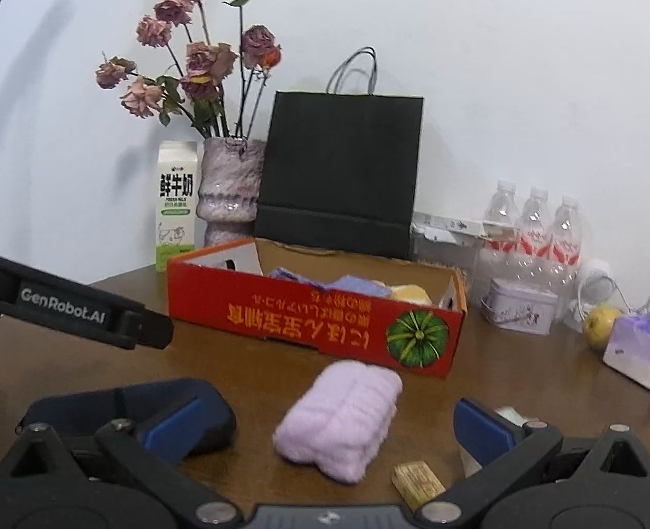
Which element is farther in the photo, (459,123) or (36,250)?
(36,250)

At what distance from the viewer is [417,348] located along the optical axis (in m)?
0.343

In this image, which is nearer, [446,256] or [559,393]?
[559,393]

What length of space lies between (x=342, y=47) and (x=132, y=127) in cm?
51.5

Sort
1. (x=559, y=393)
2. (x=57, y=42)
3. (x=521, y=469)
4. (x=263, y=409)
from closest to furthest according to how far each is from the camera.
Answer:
(x=521, y=469) → (x=263, y=409) → (x=559, y=393) → (x=57, y=42)

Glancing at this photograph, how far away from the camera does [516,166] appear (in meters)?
0.602

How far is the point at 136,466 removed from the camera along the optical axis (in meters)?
0.063

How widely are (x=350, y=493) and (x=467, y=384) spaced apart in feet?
0.635

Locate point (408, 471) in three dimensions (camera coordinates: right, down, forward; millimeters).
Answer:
(48, 118, 194)

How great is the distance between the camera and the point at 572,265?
1.809 feet

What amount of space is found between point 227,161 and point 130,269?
17.23 inches

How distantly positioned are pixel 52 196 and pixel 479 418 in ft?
3.906

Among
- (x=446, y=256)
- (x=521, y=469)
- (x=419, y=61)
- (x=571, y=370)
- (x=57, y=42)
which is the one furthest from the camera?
(x=57, y=42)

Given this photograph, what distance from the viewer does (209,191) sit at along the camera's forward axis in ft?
2.044

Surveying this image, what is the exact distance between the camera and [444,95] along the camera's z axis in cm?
61.7

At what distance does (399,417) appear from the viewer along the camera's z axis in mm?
273

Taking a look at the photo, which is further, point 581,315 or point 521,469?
point 581,315

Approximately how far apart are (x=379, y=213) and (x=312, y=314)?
25.4cm

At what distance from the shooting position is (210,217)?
24.73 inches

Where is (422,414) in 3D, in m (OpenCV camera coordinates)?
(0.077, 0.117, 0.279)

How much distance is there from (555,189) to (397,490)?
606 mm

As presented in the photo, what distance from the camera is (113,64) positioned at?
57.0 cm

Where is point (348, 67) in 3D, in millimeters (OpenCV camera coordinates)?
(42, -372, 652)
